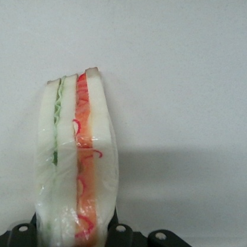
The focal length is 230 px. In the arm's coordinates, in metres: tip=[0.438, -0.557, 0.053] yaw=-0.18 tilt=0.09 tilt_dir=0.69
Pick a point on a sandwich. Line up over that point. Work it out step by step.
Sandwich: at (76, 162)
Going straight down, the gripper lands at: (79, 209)
Error right in the picture ≈ 0.000 m
Error up in the picture ≈ 0.041 m
Picture right, in the arm's axes = (cos(yaw), sin(yaw)) = (cos(-0.18), sin(-0.18)) = (0.984, -0.179)
Picture up, in the arm's axes = (-sin(yaw), cos(yaw)) = (0.179, 0.984)
Move = error right × picture right + error up × picture up = 0.000 × (0.984, -0.179) + 0.041 × (0.179, 0.984) = (0.007, 0.040) m
Target = tip + move = (0.438, -0.557) + (0.007, 0.040) = (0.445, -0.517) m
Length of the move = √(0.007² + 0.040²) = 0.041 m
Lined up already (within 0.02 m)? 0.041 ≥ 0.02, so no
